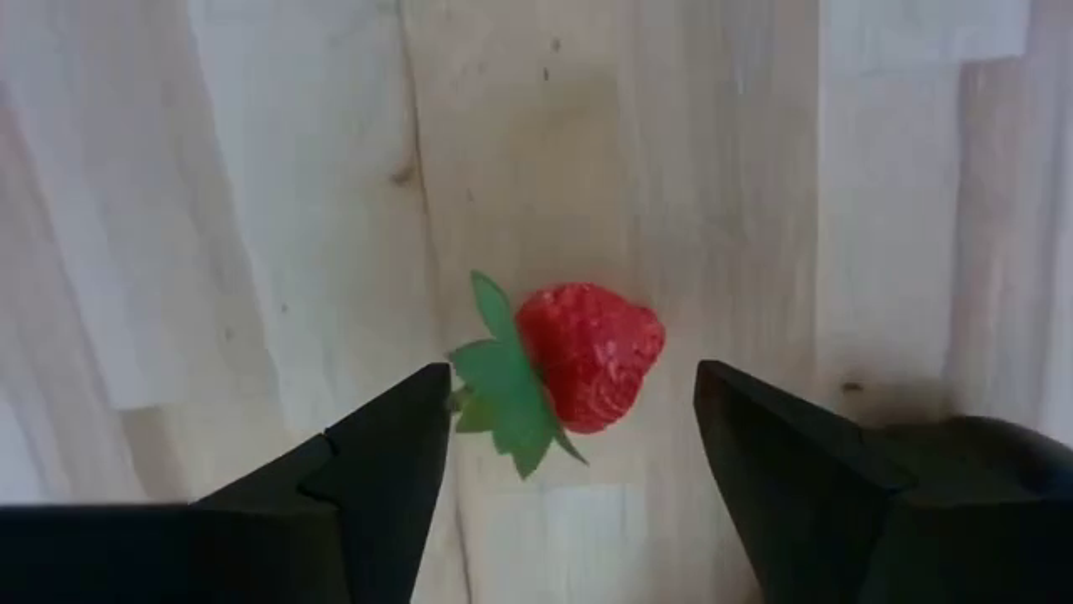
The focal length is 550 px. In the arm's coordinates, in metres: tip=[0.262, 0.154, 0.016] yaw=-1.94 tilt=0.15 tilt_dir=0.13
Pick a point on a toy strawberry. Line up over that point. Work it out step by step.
Toy strawberry: at (554, 374)
Going straight down, the gripper lands at: (585, 392)
Gap right in the image ≈ -0.006 m
Gap up in the image ≈ 0.003 m
Image right, in the arm's axes = (cos(yaw), sin(yaw)) = (cos(-1.94), sin(-1.94)) = (-0.361, -0.933)
Image up, in the arm's axes = (-sin(yaw), cos(yaw)) = (0.933, -0.361)
Move = gap right · image right + gap up · image up = -0.006 · (-0.361, -0.933) + 0.003 · (0.933, -0.361) = (0.005, 0.005) m
New position = tip + move = (0.262, 0.154) + (0.005, 0.005) = (0.267, 0.159) m
Distance to move = √(0.005² + 0.005²) = 0.007 m
Lined up already (within 0.02 m)? 0.007 < 0.02, so yes
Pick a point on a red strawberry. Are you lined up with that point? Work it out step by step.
Red strawberry: at (590, 334)
Going straight down, the gripper lands at: (585, 392)
Gap right in the image ≈ 0.001 m
Gap up in the image ≈ 0.011 m
Image right, in the arm's axes = (cos(yaw), sin(yaw)) = (cos(-1.94), sin(-1.94)) = (-0.361, -0.933)
Image up, in the arm's axes = (-sin(yaw), cos(yaw)) = (0.933, -0.361)
Move = gap right · image right + gap up · image up = 0.001 · (-0.361, -0.933) + 0.011 · (0.933, -0.361) = (0.010, -0.005) m
New position = tip + move = (0.262, 0.154) + (0.010, -0.005) = (0.272, 0.149) m
Distance to move = √(0.010² + (-0.005)²) = 0.011 m
Lined up (within 0.02 m)? 0.011 < 0.02, so yes
